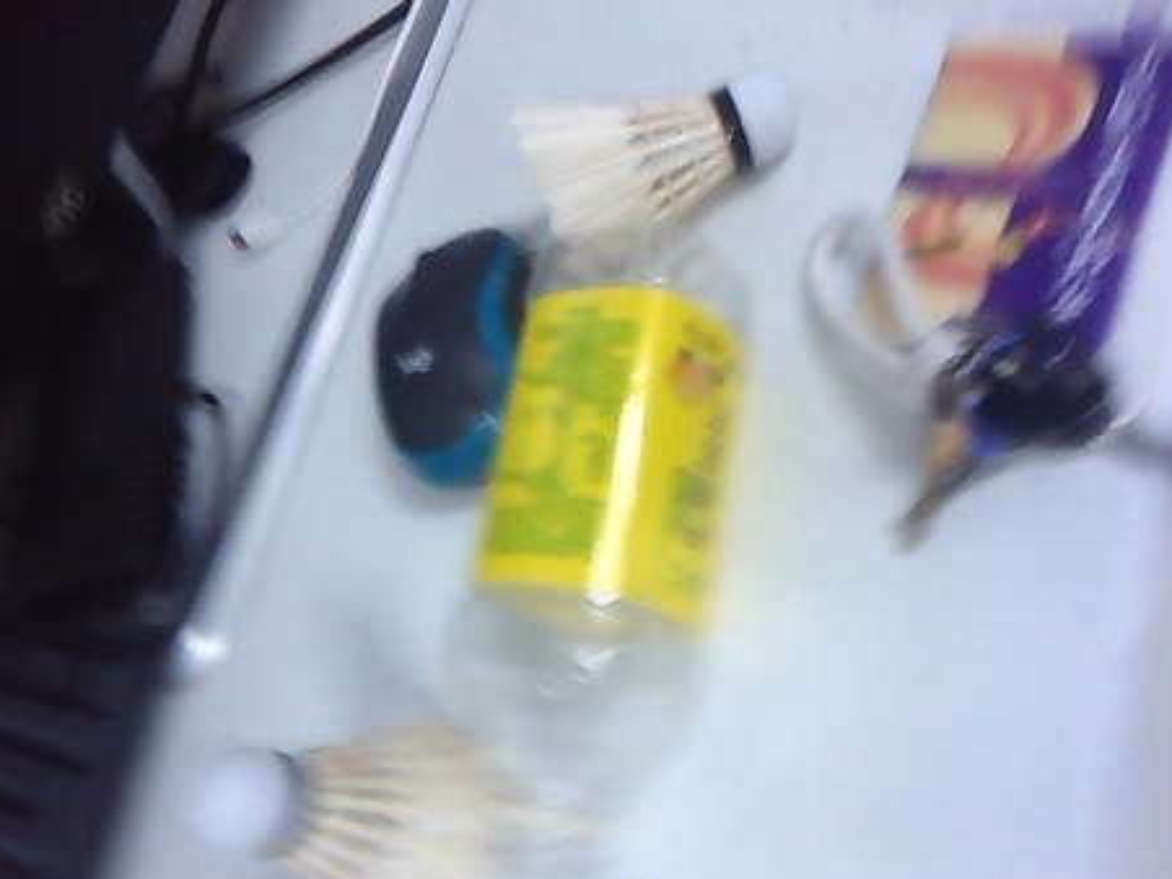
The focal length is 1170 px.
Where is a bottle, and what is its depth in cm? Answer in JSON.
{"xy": [574, 636], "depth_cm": 29.1}
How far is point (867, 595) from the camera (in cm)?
30.8
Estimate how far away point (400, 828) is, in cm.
31.9
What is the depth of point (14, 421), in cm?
49.1
